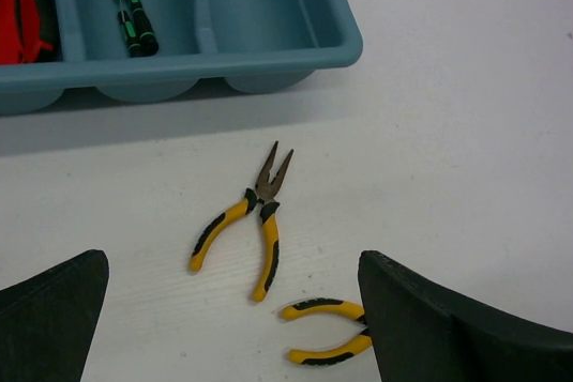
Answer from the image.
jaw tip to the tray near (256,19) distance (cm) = 39
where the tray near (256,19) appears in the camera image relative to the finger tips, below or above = above
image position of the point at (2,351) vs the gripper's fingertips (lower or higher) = lower
